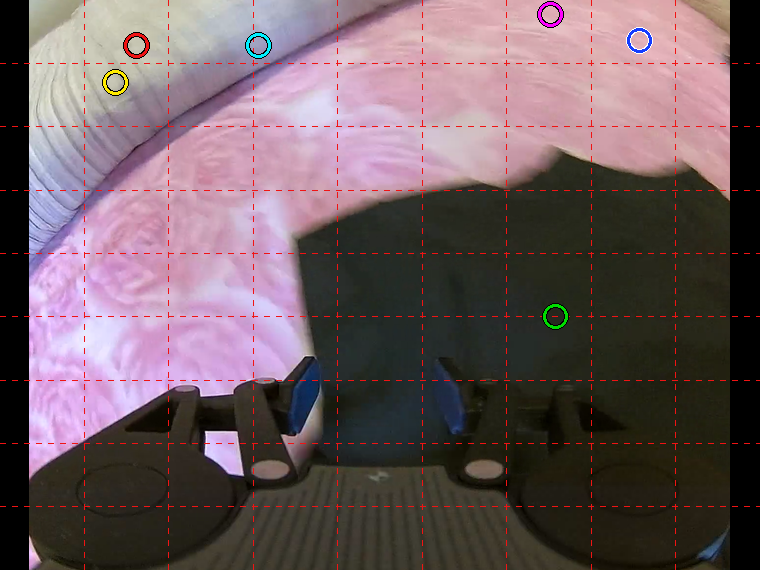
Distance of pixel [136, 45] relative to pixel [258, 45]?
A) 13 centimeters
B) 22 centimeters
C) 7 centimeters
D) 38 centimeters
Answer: A)
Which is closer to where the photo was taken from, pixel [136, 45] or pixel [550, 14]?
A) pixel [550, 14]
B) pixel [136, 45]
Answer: B)
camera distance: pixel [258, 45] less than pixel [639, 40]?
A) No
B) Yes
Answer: B)
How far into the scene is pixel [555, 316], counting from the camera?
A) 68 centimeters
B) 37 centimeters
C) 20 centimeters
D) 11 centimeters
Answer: C)
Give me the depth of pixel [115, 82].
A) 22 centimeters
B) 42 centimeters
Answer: A)
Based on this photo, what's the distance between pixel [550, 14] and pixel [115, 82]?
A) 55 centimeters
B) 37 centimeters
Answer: A)
